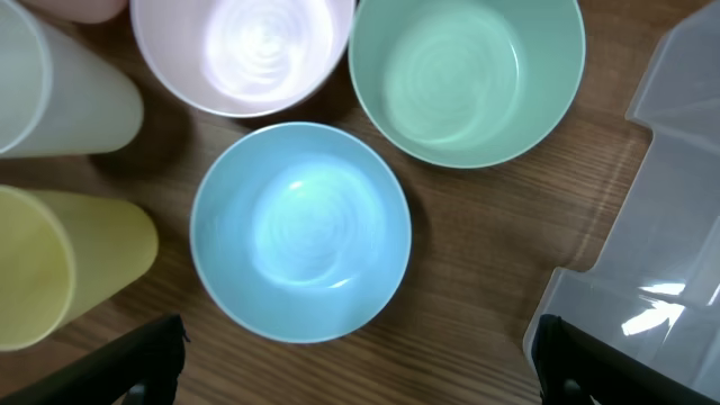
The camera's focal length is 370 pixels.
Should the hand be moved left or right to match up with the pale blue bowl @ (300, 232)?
left
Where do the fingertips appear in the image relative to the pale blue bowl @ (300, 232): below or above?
below
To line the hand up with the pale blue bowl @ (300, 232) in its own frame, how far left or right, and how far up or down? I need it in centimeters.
left by 3.9, then down by 5.2
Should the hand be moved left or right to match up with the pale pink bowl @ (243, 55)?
left
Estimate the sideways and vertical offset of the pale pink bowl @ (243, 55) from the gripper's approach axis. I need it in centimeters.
left by 7.6, then up by 5.4
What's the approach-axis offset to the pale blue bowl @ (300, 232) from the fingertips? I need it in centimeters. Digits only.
13.9
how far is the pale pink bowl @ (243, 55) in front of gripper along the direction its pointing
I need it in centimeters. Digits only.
18.5
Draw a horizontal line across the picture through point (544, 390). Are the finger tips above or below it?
above
